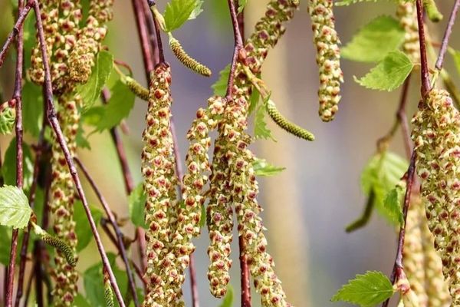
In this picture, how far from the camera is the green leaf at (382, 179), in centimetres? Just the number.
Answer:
45.4
